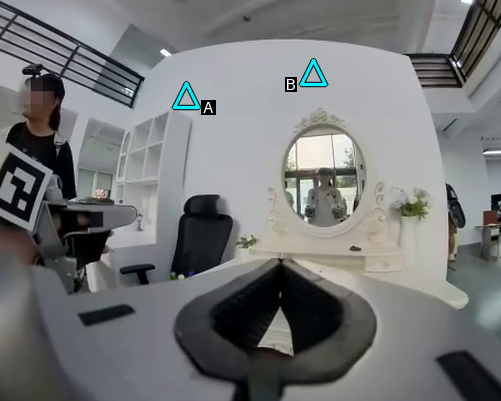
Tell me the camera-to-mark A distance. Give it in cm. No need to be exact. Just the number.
165
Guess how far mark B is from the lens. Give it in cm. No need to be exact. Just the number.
89
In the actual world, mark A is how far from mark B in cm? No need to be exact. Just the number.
143
